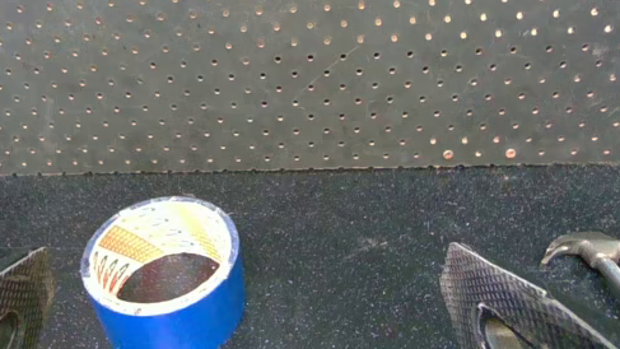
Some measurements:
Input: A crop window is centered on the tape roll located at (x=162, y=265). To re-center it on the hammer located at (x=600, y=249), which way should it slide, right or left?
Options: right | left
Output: right
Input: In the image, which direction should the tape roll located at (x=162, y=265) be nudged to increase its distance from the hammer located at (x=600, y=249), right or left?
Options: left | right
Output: left
